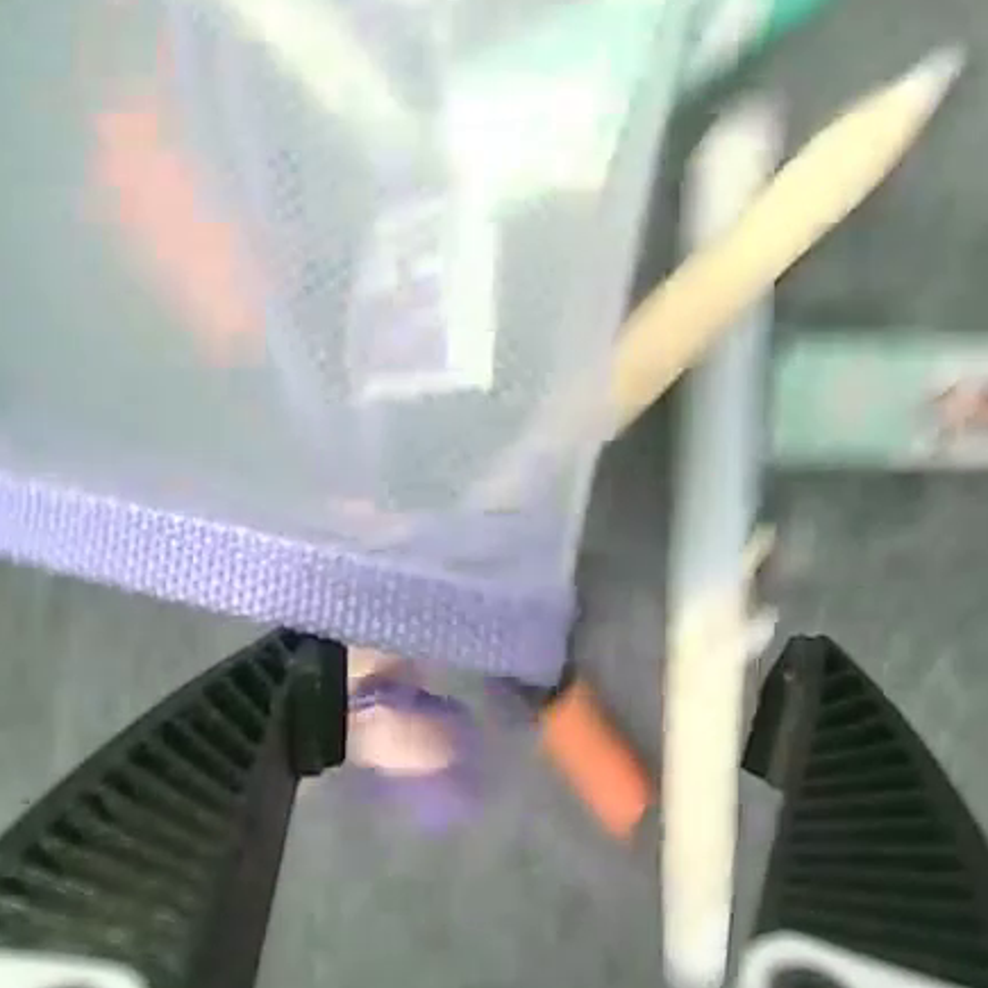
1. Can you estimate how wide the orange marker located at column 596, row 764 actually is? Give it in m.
I'd estimate 0.013 metres.
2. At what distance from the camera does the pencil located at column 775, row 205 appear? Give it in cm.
It's roughly 14.5 centimetres from the lens.
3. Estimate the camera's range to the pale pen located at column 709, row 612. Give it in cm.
16.2 centimetres or so.
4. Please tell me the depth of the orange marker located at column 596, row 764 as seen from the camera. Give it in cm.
Maybe 16.9 centimetres.
